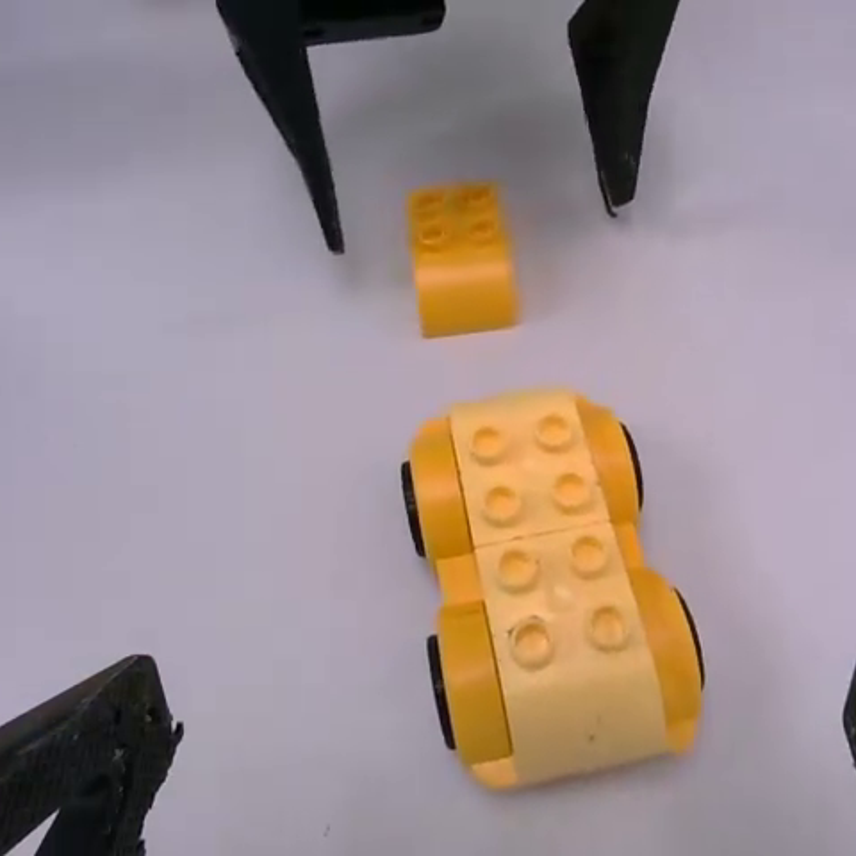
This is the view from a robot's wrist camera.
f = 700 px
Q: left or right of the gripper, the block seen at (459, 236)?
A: left
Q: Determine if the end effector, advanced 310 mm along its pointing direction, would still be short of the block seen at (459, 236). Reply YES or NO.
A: NO.
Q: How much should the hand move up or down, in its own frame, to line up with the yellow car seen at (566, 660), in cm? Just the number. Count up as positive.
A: -3.1
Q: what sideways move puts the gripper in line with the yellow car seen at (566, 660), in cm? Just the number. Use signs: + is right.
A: 1.2
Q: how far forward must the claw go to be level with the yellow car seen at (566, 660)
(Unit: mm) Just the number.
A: 38
